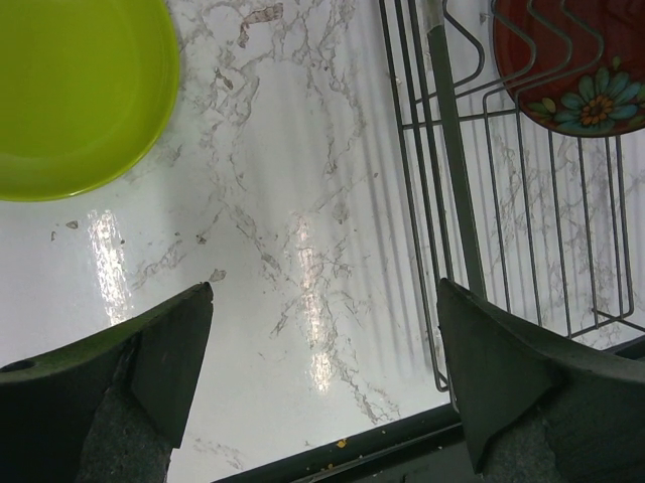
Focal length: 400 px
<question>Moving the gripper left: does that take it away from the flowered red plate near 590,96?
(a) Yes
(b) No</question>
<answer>a</answer>
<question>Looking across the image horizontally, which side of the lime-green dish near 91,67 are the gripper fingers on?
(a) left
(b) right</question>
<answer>b</answer>
